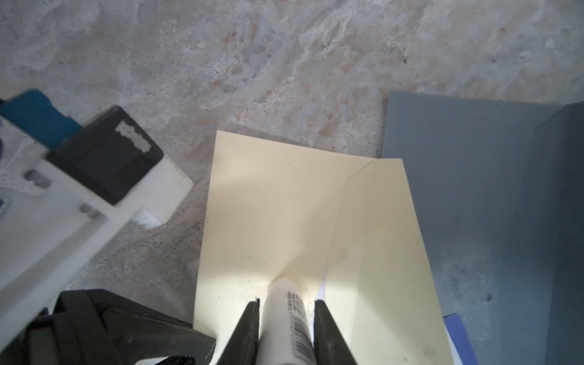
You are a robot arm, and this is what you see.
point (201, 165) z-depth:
15.3 cm
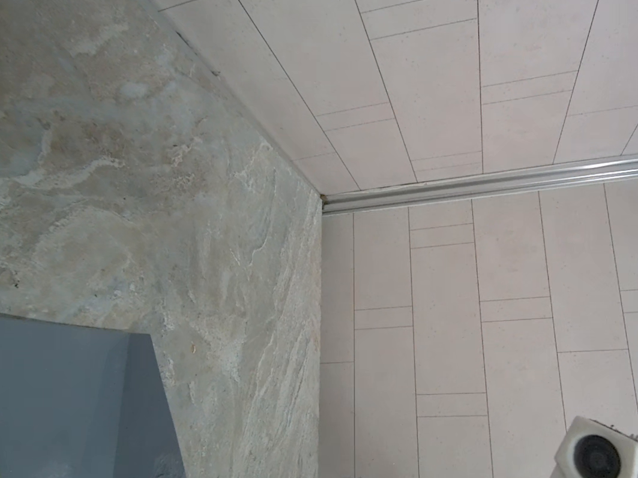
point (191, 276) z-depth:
46.6 cm
